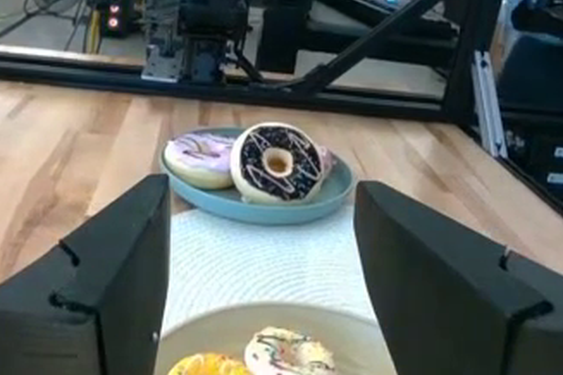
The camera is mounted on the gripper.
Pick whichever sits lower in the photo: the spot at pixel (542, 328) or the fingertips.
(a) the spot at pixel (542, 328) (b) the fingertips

(a) the spot at pixel (542, 328)

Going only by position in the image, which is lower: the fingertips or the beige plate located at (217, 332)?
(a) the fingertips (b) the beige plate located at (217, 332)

(b) the beige plate located at (217, 332)

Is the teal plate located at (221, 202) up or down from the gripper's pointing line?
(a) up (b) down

(b) down

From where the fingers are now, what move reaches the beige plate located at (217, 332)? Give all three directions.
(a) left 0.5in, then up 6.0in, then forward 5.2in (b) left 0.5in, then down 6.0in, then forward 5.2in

(b) left 0.5in, then down 6.0in, then forward 5.2in

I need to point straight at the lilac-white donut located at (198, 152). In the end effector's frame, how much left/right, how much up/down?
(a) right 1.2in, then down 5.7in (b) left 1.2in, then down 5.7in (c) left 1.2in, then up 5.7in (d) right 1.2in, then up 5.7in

(b) left 1.2in, then down 5.7in

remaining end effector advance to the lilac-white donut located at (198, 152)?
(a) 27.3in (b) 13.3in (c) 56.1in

(b) 13.3in

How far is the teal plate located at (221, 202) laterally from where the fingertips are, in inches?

left 0.4in

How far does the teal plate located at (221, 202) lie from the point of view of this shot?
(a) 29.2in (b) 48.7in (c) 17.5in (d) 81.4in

(c) 17.5in

